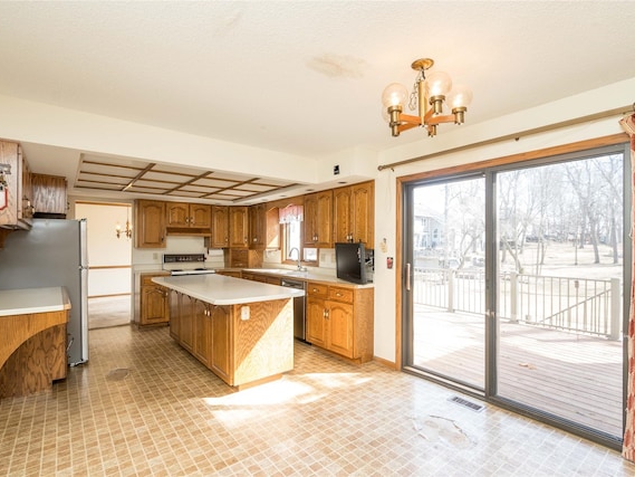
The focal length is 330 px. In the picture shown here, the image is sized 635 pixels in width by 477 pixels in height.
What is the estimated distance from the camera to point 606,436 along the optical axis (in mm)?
2252

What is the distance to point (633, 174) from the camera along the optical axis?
204 centimetres

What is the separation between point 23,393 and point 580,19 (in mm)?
4768

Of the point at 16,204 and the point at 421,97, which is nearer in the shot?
the point at 421,97

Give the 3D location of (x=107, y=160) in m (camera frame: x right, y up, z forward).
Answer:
(-1.96, 0.73, 3.14)

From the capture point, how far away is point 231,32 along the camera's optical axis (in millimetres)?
1643

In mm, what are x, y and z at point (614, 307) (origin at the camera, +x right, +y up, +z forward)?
(3481, -811, 3844)

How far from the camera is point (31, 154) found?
2.84 meters

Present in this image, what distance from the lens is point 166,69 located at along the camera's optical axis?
200 centimetres

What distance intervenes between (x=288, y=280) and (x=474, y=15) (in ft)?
12.2

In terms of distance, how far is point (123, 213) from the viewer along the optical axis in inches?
343

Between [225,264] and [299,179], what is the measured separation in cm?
338

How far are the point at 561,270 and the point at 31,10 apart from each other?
4.26m

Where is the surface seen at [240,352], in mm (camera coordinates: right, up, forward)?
(-703, -1043, 3058)

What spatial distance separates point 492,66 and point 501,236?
158 centimetres

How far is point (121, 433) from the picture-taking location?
93.5 inches

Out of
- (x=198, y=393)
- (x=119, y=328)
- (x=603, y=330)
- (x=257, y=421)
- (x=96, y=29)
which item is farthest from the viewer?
(x=119, y=328)

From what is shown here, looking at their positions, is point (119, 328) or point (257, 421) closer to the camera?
point (257, 421)

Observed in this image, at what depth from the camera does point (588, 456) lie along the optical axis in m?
2.12

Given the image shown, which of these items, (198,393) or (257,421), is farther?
(198,393)

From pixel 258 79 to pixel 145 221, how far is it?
171 inches

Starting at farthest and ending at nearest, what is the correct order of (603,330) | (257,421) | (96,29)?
(603,330)
(257,421)
(96,29)

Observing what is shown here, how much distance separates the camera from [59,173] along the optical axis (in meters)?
3.70
